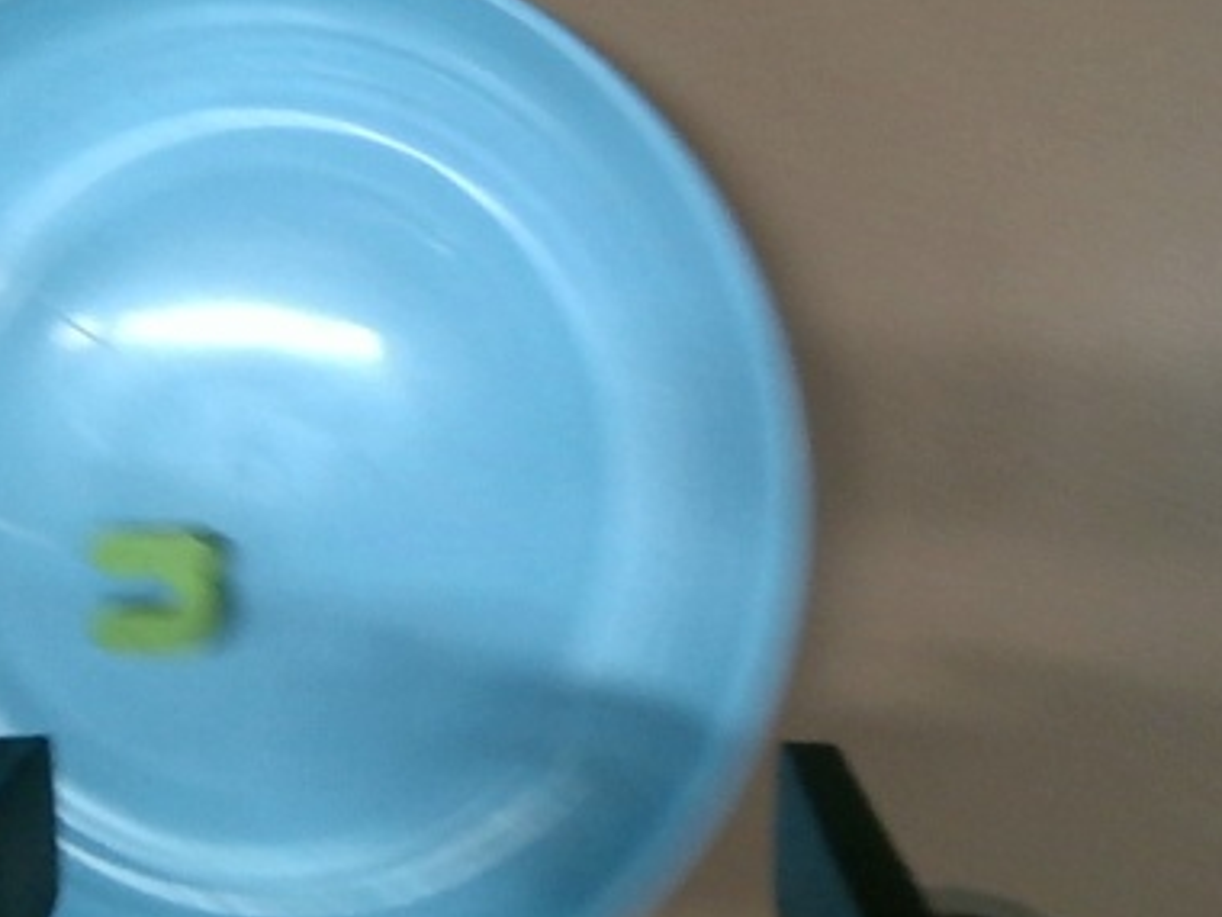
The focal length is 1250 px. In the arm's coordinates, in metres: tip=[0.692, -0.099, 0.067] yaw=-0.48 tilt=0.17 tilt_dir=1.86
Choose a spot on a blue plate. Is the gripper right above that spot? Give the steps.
Blue plate: at (242, 374)
Going straight down, the gripper lands at: (477, 699)
Gap right in the image ≈ -0.043 m
Gap up in the image ≈ 0.060 m
Image right, in the arm's axes = (cos(yaw), sin(yaw)) = (cos(-0.48), sin(-0.48)) = (0.887, -0.462)
Image up, in the arm's axes = (-sin(yaw), cos(yaw)) = (0.462, 0.887)
Move = gap right × image right + gap up × image up = -0.043 × (0.887, -0.462) + 0.060 × (0.462, 0.887) = (-0.010, 0.073) m
Goal = tip + move = (0.692, -0.099) + (-0.010, 0.073) = (0.682, -0.026) m
Distance to move = √((-0.010)² + 0.073²) = 0.074 m
Lined up (within 0.02 m)? 0.074 ≥ 0.02, so no
